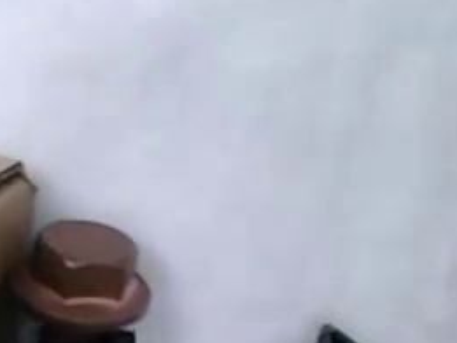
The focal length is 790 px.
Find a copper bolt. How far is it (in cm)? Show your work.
Pixel: (83, 273)
Opposite edges: (11, 276), (140, 276)
Apparent size = 140 - 11 = 129 px
True size ≈ 2.0 cm
Depth = focal length · true size / apparent size = 790 · 2.0 / 129 = 12.2 cm
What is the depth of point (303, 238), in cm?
12.7
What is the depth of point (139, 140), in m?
0.126
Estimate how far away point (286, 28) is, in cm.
11.8
